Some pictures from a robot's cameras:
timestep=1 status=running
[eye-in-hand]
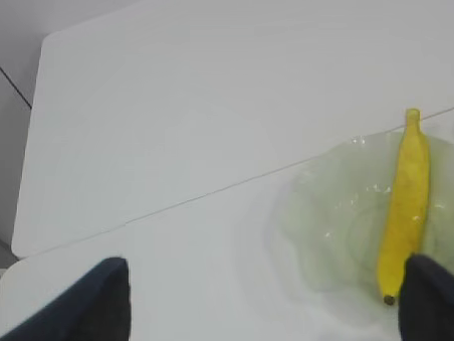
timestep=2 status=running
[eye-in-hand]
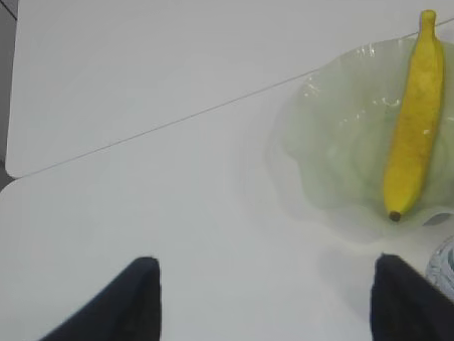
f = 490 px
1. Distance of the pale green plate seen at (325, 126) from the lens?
It's 51.8 cm away.
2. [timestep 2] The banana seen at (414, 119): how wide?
I'd estimate 3.8 cm.
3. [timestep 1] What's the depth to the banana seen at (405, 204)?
51.5 cm, roughly.
